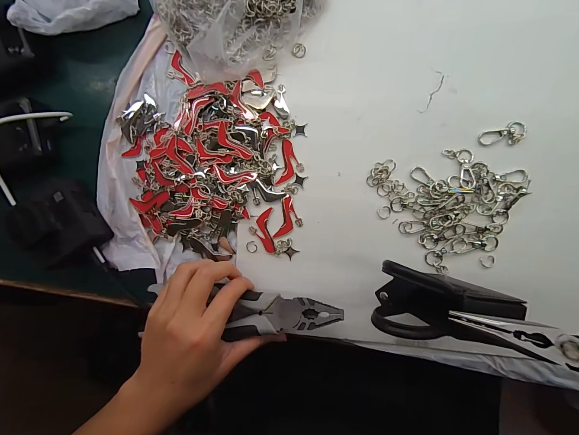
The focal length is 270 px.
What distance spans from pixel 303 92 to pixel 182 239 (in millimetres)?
202

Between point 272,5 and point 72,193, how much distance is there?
0.914 feet

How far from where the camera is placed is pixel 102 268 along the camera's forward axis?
0.293 metres

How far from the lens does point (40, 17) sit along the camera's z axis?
0.275 m

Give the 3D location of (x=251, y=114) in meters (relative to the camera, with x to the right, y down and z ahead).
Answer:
(-0.039, -0.106, 0.275)

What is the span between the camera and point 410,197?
26.2cm

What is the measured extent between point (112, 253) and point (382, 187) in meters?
0.296

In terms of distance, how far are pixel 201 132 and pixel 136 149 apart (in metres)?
0.078

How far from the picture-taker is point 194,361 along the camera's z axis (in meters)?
0.211

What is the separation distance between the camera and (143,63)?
0.955ft

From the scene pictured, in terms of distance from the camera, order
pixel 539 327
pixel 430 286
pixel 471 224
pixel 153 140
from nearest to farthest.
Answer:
pixel 539 327 → pixel 430 286 → pixel 471 224 → pixel 153 140

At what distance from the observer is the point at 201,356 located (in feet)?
0.692

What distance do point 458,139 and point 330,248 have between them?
161 mm

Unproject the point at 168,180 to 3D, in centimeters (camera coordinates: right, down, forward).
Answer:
(-13.1, -4.1, 29.0)

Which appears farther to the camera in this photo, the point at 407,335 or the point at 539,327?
the point at 407,335

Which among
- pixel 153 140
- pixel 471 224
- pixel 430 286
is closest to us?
pixel 430 286

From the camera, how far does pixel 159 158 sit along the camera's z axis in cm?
28.7

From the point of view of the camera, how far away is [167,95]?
0.956ft

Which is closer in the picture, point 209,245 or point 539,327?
point 539,327

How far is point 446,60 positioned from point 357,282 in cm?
23.1

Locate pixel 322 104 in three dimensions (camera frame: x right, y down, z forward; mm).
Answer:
(33, -116, 274)

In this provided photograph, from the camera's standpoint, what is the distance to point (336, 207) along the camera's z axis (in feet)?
0.898
